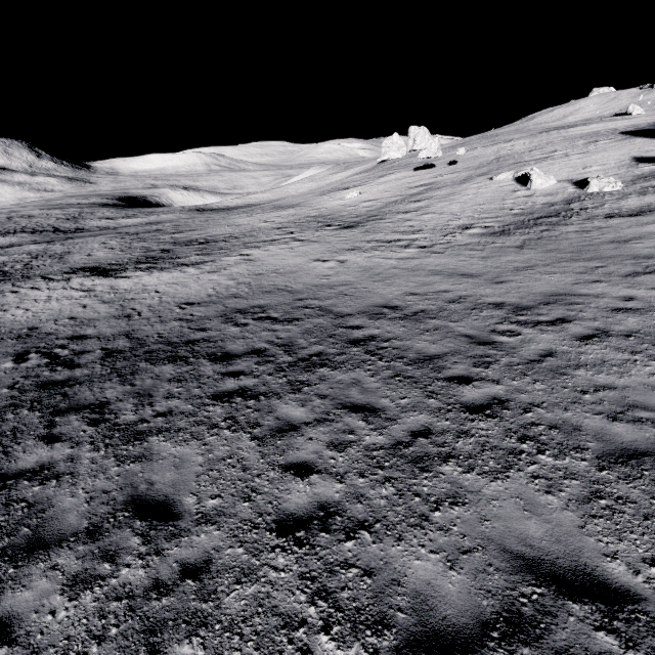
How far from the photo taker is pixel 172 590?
4.16 metres

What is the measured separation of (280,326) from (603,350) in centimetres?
907

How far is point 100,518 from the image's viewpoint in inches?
207

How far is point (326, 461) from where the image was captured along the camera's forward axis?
5.82 meters

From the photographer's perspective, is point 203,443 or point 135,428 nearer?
point 203,443

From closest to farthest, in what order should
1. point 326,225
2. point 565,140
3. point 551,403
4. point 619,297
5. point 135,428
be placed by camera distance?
1. point 551,403
2. point 135,428
3. point 619,297
4. point 326,225
5. point 565,140

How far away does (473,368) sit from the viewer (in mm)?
7762

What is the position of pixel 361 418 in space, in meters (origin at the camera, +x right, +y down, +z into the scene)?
(0.71, 1.87, 6.75)

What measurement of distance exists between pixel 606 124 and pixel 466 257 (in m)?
47.1

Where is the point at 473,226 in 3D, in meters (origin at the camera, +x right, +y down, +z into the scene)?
(9.21, -6.37, 20.69)

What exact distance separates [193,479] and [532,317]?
31.6 feet

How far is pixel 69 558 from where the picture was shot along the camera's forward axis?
15.4 ft

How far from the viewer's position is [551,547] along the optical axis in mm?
4086

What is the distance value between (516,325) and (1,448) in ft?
42.5

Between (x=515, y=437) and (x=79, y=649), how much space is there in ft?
21.8

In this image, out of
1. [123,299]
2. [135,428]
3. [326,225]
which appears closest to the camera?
[135,428]

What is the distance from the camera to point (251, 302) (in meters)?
14.6

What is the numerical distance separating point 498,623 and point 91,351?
1324 centimetres

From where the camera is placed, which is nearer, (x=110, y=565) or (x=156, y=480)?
(x=110, y=565)

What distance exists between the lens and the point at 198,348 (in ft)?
35.7

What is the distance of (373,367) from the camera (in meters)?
8.42

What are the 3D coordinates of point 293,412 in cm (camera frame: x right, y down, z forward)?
(-75, 188, 720)
